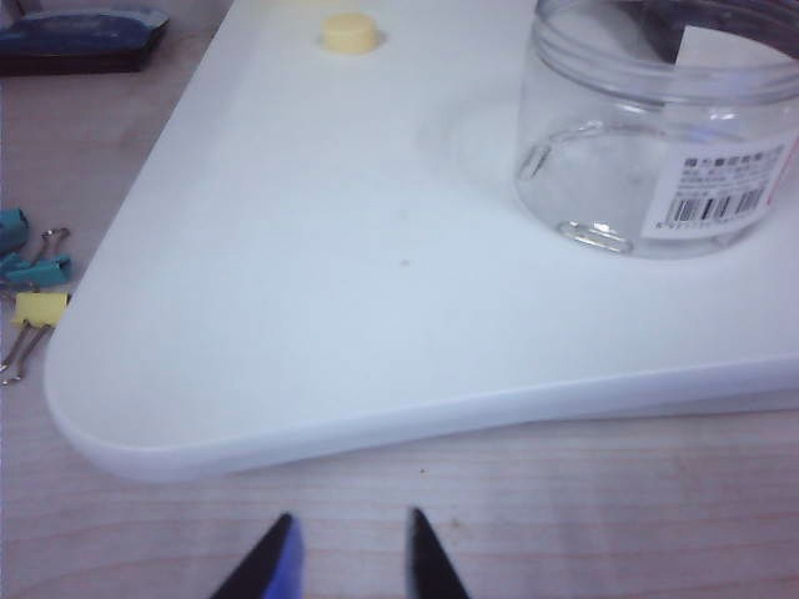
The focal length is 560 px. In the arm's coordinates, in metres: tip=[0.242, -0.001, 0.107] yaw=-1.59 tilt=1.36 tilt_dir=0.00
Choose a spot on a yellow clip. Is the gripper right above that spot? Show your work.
Yellow clip: pixel (38, 308)
Going straight down, the gripper lands: below the picture
Gap right in the picture ≈ -0.176 m
Gap up in the picture ≈ 0.155 m
Picture right, in the arm's axes = (cos(yaw), sin(yaw)) = (cos(-1.59), sin(-1.59)) = (-0.019, -1.000)
Picture up, in the arm's axes = (-sin(yaw), cos(yaw)) = (1.000, -0.019)
Move = gap right · picture right + gap up · picture up = -0.176 · (-0.019, -1.000) + 0.155 · (1.000, -0.019) = (0.158, 0.173) m
Target = tip + move = (0.242, -0.001) + (0.158, 0.173) = (0.400, 0.172) m
Length of the move = √(0.158² + 0.173²) = 0.234 m
Lined up (within 0.02 m)? 0.234 ≥ 0.02, so no
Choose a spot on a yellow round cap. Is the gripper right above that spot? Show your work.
Yellow round cap: pixel (347, 31)
Going straight down, the gripper lands: below the picture
Gap right in the picture ≈ -0.033 m
Gap up in the picture ≈ 0.307 m
Picture right, in the arm's axes = (cos(yaw), sin(yaw)) = (cos(-1.59), sin(-1.59)) = (-0.019, -1.000)
Picture up, in the arm's axes = (-sin(yaw), cos(yaw)) = (1.000, -0.019)
Move = gap right · picture right + gap up · picture up = -0.033 · (-0.019, -1.000) + 0.307 · (1.000, -0.019) = (0.308, 0.027) m
Target = tip + move = (0.242, -0.001) + (0.308, 0.027) = (0.550, 0.026) m
Length of the move = √(0.308² + 0.027²) = 0.309 m
Lined up (within 0.02 m)? 0.309 ≥ 0.02, so no
